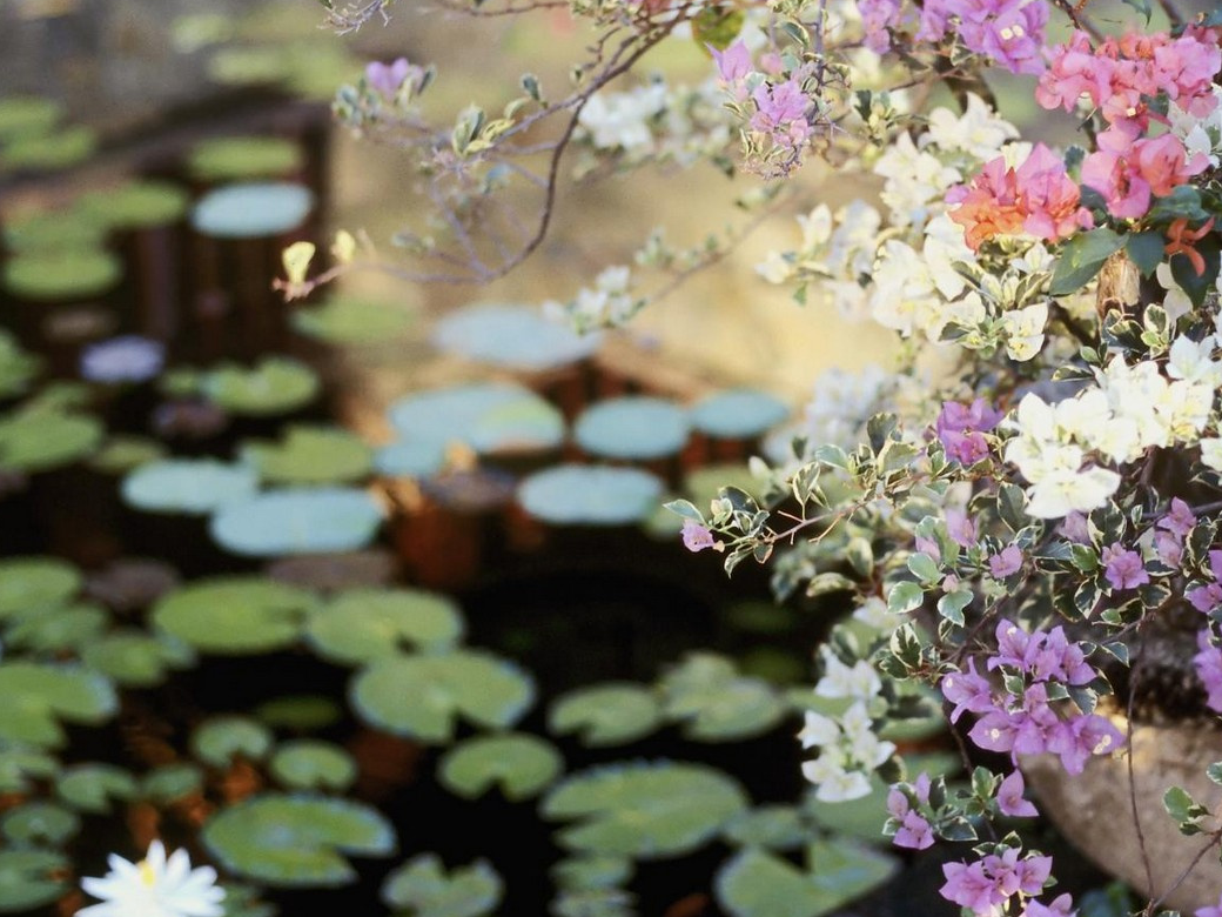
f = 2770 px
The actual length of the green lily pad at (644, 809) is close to 0.2 m.
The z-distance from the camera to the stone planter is 2.1 m.
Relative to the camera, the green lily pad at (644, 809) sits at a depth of 2.7 m.
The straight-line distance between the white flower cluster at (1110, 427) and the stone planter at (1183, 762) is 0.4 m.
